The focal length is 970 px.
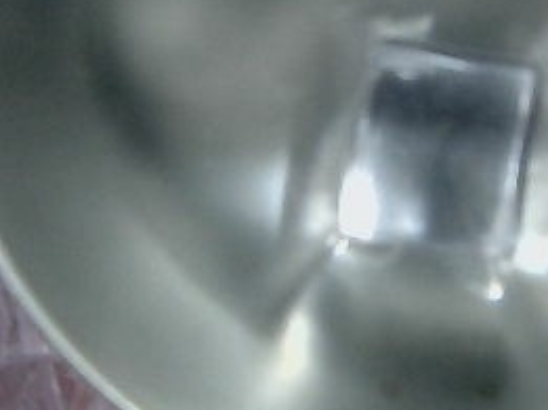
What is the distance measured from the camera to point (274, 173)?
0.119 meters

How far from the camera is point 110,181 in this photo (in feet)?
0.382

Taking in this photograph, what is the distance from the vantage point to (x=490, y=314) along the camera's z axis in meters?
0.116

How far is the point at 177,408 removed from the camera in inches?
4.19

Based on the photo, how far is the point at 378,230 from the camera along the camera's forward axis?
11.7cm

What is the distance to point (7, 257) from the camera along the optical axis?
107 millimetres

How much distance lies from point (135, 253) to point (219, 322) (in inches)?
0.50

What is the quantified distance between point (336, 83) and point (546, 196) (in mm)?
29

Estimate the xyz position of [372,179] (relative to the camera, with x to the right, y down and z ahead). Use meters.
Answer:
(0.012, -0.003, 0.116)

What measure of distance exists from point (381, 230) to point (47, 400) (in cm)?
15.3

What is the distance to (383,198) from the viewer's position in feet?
0.382

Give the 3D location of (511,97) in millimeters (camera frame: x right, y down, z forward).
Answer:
(28, -13, 115)

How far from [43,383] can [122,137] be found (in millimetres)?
142

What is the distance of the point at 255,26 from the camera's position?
12.1 centimetres

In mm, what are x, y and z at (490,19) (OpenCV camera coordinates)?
(26, -23, 118)

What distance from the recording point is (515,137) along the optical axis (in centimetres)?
11.4

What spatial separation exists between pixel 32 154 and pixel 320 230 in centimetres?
3.5
